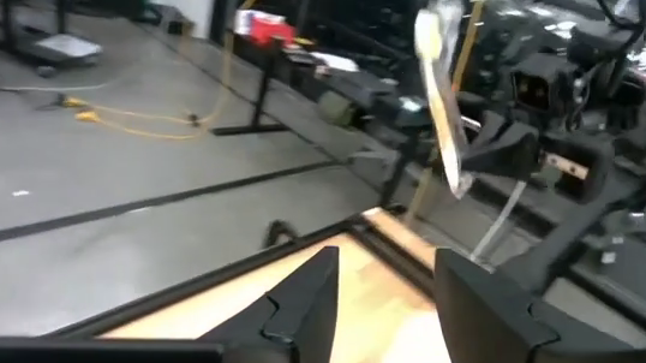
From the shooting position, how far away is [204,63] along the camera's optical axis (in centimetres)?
455.6

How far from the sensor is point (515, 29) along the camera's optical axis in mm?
3213

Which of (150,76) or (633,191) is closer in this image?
(633,191)

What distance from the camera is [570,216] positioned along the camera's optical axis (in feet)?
2.143

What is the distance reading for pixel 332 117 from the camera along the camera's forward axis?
13.163ft

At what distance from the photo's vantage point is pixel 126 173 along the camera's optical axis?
233.5 cm

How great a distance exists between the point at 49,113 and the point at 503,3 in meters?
3.520

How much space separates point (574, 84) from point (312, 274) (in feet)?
1.264

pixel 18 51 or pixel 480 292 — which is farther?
pixel 18 51

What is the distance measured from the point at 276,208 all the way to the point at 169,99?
1621 mm

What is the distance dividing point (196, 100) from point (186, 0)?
2.064 m

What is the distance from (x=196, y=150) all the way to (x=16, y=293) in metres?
1.484

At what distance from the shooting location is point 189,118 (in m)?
3.208

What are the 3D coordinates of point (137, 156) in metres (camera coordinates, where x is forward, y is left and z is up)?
(2.521, 1.159, 0.152)

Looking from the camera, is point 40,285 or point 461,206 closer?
point 40,285

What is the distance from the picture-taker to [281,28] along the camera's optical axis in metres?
2.746

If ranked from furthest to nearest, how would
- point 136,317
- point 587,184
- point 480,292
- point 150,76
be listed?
point 150,76, point 136,317, point 587,184, point 480,292

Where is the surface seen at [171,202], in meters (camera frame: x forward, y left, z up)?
(2.223, 0.843, -0.119)

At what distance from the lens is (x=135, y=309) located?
54.7cm

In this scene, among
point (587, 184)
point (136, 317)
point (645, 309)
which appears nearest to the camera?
point (587, 184)

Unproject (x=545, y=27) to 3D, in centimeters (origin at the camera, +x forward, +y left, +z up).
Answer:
(309.2, -182.8, 126.7)

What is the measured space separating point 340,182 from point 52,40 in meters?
2.600

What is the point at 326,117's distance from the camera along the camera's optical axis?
406.0 cm
